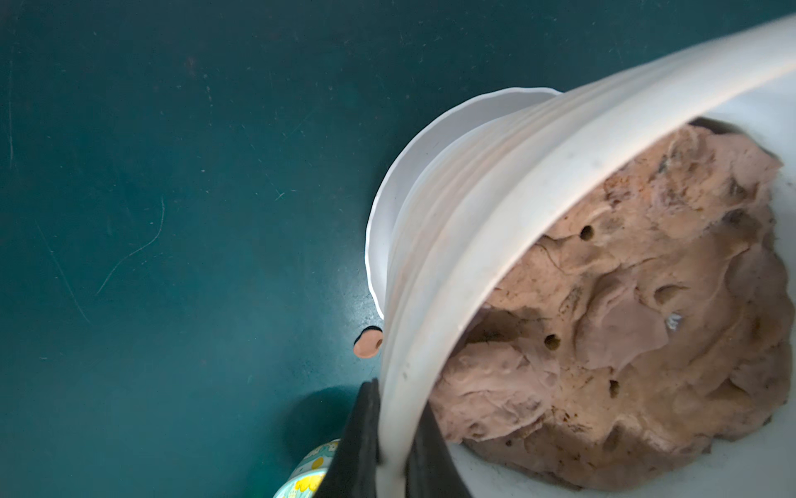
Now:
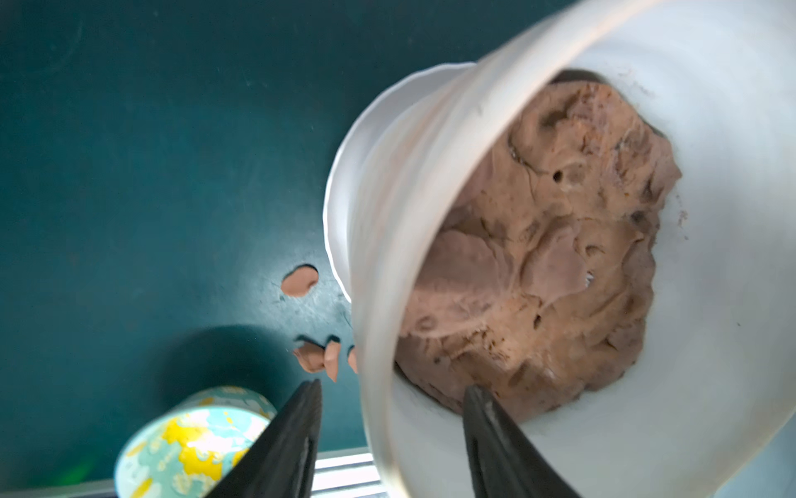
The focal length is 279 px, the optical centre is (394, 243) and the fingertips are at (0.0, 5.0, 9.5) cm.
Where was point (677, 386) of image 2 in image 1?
out of view
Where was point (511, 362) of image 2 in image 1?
[597, 432]
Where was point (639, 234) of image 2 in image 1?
[740, 246]
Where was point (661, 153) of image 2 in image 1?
[734, 152]
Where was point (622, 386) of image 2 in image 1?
[771, 432]
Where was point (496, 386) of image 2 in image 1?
[587, 457]
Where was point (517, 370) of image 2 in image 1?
[609, 436]
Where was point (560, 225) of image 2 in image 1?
[608, 285]
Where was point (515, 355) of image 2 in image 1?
[598, 425]
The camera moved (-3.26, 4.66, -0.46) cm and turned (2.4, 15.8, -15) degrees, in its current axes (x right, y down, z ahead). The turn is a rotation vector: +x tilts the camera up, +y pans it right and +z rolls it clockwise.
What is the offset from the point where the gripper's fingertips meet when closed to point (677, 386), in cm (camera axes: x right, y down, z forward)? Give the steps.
Same point in image 1: out of view, so can't triangulate
Depth ≈ 15.9 cm
Right of the camera ≈ 16.2 cm
Down from the camera ≈ 7.7 cm
From the fingertips = (right, down, depth) - fingertips = (16.2, 7.7, 15.9) - (0.0, 5.0, 9.5) = (16.2, 2.7, 6.4) cm
If I closed now, would that point be between the fingertips? no
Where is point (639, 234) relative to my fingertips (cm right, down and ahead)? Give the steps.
Same point in image 1: (740, 246)
Lens distortion: small
With the camera's turn undone = (740, 246) rotated by (-2.4, -15.8, 15) degrees = (583, 317)
Shift in y = 317 - 234 = 83 px
Pixels from centre = 317 - 243 = 74 px
Depth = (focal length · move down - pixels from centre · move ahead) / shift = (279 · 4.66 - 74 · (-0.46)) / 83 = (1300.14 - (-34.04)) / 83 = 1334.18 / 83 = 16.1 cm
Right of the camera = (x - centre x) · depth / focal length = (639 - 394) · 16.1 / 279 = 14.1 cm
Down from the camera = (y - centre y) · depth / focal length = (234 - 243) · 16.1 / 279 = -0.5 cm
From the fingertips = (right, down, depth) - fingertips = (14.1, -0.5, 16.1) - (0.0, 5.0, 9.5) = (14.1, -5.5, 6.6) cm
If I closed now, would that point be between the fingertips? no
